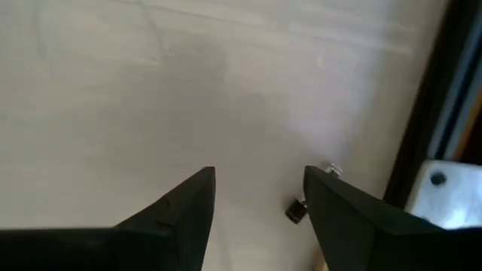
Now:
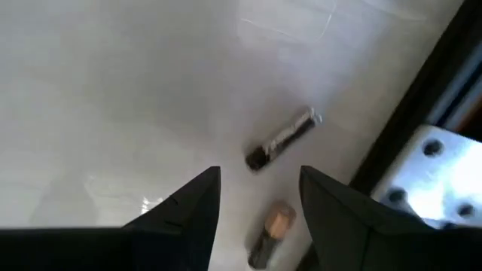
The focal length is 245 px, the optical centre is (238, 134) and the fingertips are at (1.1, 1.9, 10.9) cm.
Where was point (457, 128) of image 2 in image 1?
[455, 157]
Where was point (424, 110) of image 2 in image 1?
[422, 147]
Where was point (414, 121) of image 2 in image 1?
[418, 158]
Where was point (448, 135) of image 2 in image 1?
[448, 165]
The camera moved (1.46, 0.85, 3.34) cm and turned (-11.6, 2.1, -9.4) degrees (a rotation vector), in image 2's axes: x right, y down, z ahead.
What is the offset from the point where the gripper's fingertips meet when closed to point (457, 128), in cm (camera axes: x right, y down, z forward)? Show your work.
In image 1: (455, 157)
Lens distortion: small
With the camera's turn undone = (455, 157) rotated by (11.6, -2.1, 9.4) degrees = (435, 141)
Disparity in x = 435 − 457 = -22 px
Pixels from centre = 435 − 238 = 197 px
Depth = (focal length × move right − pixels from centre × move ahead) / disparity = (245 × 1.46 − 197 × 3.34) / (-22) = (357.7 − 657.98) / (-22) = -300.28 / (-22) = 13.6 cm
Right of the camera ≈ 12.3 cm
Down from the camera ≈ -0.4 cm
Offset = (right, down, depth) − fingertips = (12.3, -0.4, 13.6) − (1.1, 1.9, 10.9) = (11.2, -2.3, 2.7) cm
If I closed now, would that point be between the fingertips? no
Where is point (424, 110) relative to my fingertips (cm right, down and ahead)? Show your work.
In image 1: (422, 147)
Lens distortion: small
With the camera's turn undone = (422, 147) rotated by (11.6, -2.1, 9.4) degrees = (408, 126)
Disparity in x = 408 − 424 = -16 px
Pixels from centre = 408 − 238 = 170 px
Depth = (focal length × move right − pixels from centre × move ahead) / disparity = (245 × 1.46 − 170 × 3.34) / (-16) = (357.7 − 567.8) / (-16) = -210.1 / (-16) = 13.1 cm
Right of the camera ≈ 10.1 cm
Down from the camera ≈ -1.3 cm
Offset = (right, down, depth) − fingertips = (10.1, -1.3, 13.1) − (1.1, 1.9, 10.9) = (9.0, -3.2, 2.2) cm
If I closed now, would that point be between the fingertips? no
